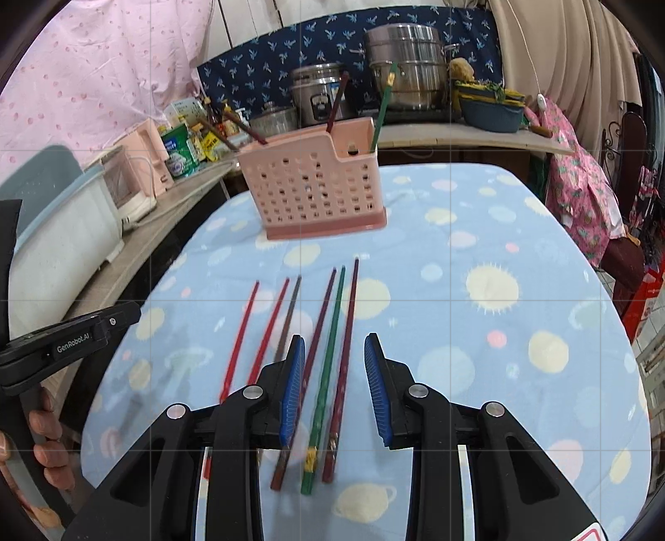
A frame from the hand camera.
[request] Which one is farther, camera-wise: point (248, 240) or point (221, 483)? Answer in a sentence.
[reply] Between point (248, 240) and point (221, 483), the more distant from the lens is point (248, 240).
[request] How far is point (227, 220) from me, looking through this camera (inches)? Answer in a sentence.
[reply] The distance between the camera and point (227, 220) comes out to 19.4 inches.
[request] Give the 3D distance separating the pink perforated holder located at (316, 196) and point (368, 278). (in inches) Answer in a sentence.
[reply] A string stretched from the pink perforated holder located at (316, 196) to point (368, 278) would measure 5.3 inches.
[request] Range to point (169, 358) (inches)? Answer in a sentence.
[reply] Point (169, 358) appears at a camera distance of 10.3 inches.
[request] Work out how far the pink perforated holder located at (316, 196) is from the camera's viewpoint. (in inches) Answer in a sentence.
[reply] The z-distance from the camera to the pink perforated holder located at (316, 196) is 13.0 inches.
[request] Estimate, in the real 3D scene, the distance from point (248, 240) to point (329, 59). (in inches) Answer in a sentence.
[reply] The estimated distance from point (329, 59) to point (248, 240) is 40.1 inches.
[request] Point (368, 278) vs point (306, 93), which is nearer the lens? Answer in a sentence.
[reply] When point (368, 278) and point (306, 93) are compared by distance to the camera, the closer is point (368, 278).
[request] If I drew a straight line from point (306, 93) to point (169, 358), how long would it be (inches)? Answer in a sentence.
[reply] Point (306, 93) and point (169, 358) sit about 36.3 inches from each other.
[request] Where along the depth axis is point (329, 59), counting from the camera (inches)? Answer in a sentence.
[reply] The range from the camera to point (329, 59) is 33.0 inches.
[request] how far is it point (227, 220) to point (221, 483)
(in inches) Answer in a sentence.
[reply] The distance separating point (227, 220) and point (221, 483) is roughly 20.5 inches.
